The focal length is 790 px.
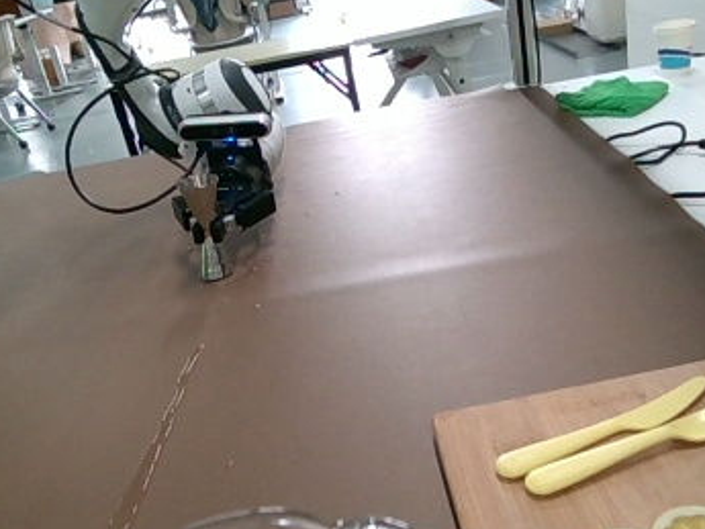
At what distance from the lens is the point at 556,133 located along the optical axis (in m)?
1.216

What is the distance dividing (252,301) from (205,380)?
0.158m

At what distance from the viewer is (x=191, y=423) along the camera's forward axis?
66.9cm

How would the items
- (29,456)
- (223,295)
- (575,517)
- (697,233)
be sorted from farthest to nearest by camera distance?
(223,295) → (697,233) → (29,456) → (575,517)

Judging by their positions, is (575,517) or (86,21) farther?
(86,21)

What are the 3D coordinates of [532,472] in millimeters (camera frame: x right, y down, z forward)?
(114, 133, 495)

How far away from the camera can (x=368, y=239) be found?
3.162 ft

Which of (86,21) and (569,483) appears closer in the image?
(569,483)

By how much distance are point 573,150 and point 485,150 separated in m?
0.137

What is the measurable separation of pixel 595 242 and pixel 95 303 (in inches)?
22.83

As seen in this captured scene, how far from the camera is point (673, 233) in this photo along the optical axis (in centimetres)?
82.8

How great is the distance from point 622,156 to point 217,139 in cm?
54.1

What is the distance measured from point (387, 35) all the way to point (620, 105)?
4.675 ft

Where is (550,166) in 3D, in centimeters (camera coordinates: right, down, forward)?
(27.3, -13.4, 108.5)

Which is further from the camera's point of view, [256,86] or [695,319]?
[256,86]

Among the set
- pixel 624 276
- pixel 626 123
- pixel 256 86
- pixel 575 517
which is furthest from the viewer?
pixel 626 123

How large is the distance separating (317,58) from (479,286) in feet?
6.211

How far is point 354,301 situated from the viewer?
82.4 centimetres

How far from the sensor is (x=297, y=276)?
906 mm

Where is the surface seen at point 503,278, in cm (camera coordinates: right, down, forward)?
(15.5, 1.5, 80.6)

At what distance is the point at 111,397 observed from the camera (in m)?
0.734

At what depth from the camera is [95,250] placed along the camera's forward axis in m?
1.115

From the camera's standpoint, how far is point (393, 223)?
99.9cm
